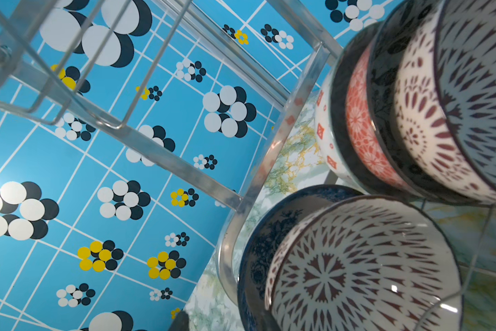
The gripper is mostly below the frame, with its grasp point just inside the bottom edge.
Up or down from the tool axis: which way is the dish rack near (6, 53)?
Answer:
up
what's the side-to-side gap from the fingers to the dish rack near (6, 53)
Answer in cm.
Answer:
left by 11.6 centimetres
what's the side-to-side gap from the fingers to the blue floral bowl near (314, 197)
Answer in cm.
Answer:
right by 6.3 centimetres
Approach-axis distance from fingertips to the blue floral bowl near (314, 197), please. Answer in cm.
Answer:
about 7.1 centimetres
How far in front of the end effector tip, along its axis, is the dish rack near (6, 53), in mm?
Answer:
about 79 millimetres
